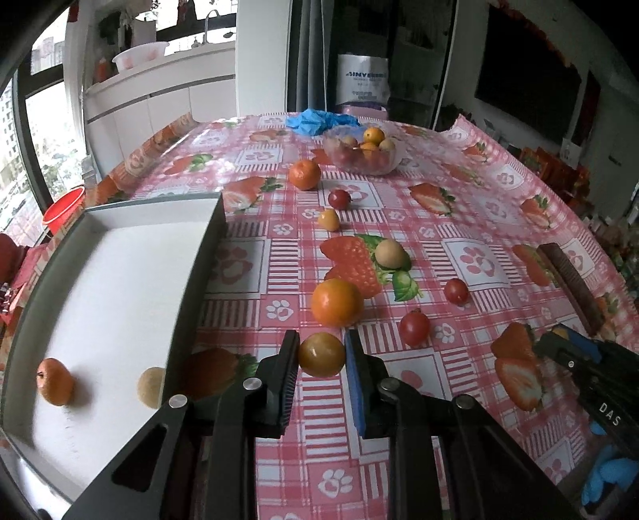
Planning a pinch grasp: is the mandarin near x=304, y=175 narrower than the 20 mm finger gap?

no

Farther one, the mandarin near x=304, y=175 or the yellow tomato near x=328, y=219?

the mandarin

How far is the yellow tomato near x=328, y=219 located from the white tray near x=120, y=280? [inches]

8.7 in

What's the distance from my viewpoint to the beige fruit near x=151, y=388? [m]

0.108 m

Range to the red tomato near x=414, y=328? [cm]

16.0 cm

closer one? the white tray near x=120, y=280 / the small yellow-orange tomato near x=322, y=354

the small yellow-orange tomato

